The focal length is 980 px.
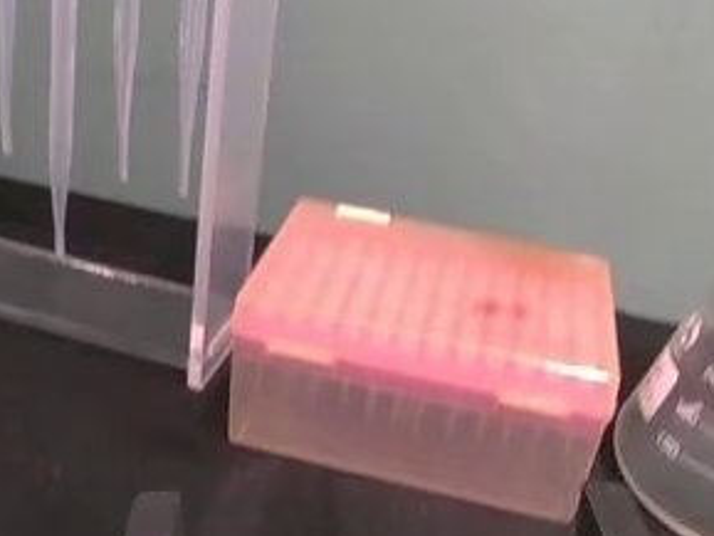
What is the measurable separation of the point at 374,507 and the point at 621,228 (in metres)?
0.450

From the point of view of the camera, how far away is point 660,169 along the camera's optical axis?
0.677 m

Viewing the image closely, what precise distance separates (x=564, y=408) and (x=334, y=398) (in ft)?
0.227

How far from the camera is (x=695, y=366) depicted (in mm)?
308

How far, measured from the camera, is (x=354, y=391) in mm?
304

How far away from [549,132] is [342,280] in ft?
1.328

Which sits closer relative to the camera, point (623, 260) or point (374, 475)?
point (374, 475)

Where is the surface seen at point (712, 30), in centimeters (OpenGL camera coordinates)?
(22.8, 15.3, -62.8)

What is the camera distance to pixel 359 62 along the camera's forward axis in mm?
694

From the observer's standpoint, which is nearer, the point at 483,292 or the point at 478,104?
the point at 483,292

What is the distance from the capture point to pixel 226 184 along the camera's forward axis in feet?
1.044

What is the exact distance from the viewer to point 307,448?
0.316 m

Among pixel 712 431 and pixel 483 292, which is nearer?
pixel 712 431

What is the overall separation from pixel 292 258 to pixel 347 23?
1.306 ft

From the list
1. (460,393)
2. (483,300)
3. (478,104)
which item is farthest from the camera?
(478,104)

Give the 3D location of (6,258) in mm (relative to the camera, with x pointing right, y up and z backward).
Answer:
(-143, 4, -390)

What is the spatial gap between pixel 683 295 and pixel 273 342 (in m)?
0.494

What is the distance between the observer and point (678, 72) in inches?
25.44

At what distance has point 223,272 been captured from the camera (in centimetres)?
34.1

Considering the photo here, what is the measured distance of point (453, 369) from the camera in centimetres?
29.6

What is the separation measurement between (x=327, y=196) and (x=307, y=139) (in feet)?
0.152

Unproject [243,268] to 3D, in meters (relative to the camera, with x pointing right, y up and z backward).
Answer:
(-0.042, 0.000, -0.355)

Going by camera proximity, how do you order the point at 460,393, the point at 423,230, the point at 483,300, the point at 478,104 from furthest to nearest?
the point at 478,104 > the point at 423,230 > the point at 483,300 > the point at 460,393
